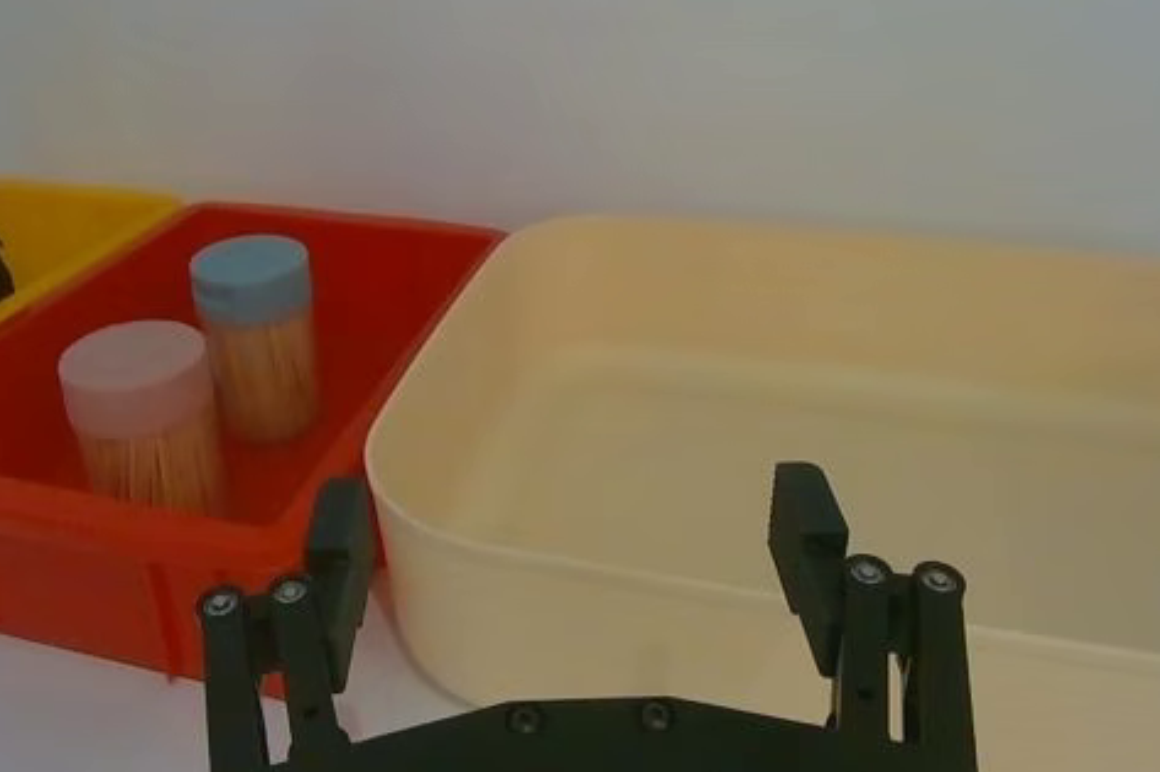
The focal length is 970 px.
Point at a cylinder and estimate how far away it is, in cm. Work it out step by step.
Pixel: (248, 280)
Endpoints: (248, 236), (262, 441)
Size in pixels = √((262 - 248)² + (441 - 236)²) = 205 px
Actual size ≈ 9.1 cm
Depth = focal length × actual size / size in pixels = 970 × 9.1 / 205 = 43.1 cm
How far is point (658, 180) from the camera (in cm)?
52.7
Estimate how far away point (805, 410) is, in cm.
46.3
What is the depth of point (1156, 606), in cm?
34.8
